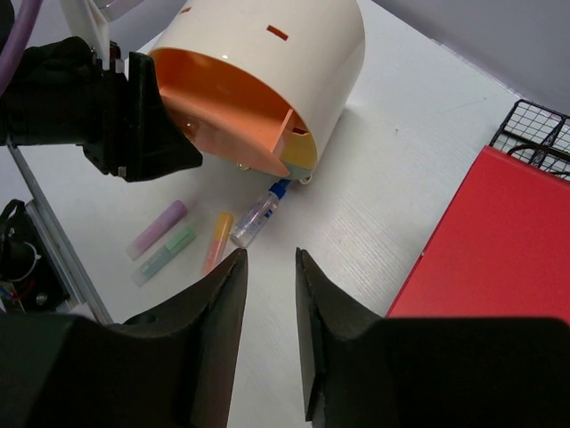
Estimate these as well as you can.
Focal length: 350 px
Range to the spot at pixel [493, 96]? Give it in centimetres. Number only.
54
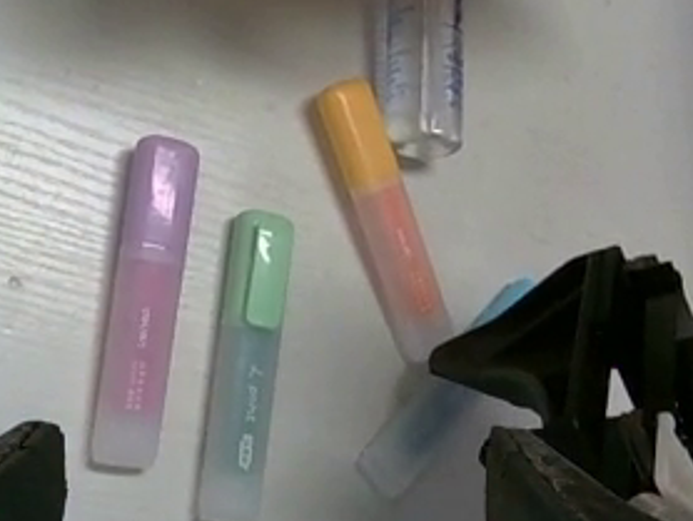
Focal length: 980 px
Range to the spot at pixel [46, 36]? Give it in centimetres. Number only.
35
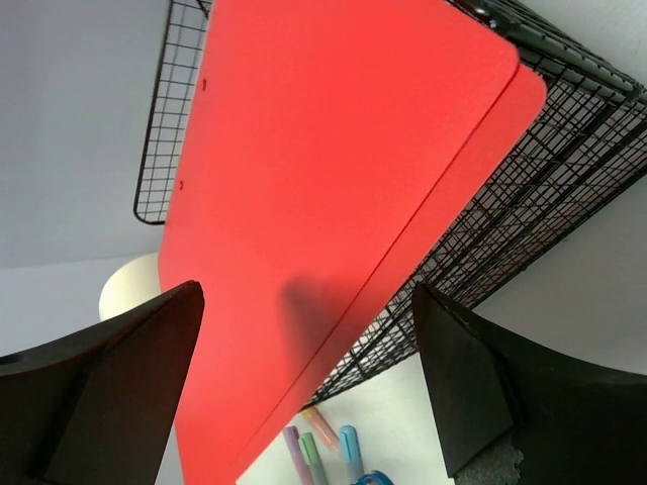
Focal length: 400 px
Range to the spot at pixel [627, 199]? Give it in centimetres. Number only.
28
